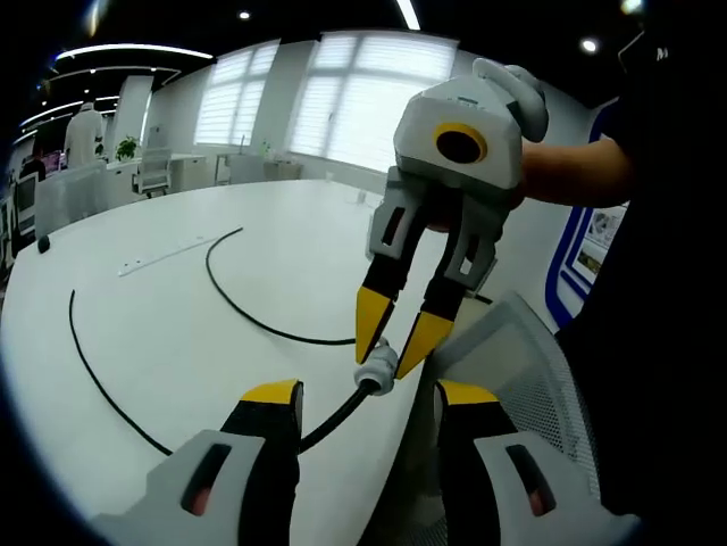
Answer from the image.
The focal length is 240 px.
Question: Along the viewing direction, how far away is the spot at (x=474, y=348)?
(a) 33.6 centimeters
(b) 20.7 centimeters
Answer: a

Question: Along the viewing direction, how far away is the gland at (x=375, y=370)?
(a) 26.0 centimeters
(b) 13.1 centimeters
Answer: b

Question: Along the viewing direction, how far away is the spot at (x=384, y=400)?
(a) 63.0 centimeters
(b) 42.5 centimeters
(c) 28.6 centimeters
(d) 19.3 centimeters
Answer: c

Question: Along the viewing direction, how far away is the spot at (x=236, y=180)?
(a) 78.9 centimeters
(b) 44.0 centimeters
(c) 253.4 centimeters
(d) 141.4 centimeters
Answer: d

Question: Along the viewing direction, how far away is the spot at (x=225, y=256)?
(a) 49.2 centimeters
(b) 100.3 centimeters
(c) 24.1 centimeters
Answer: a

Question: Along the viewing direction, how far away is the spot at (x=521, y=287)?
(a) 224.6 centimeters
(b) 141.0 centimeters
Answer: a

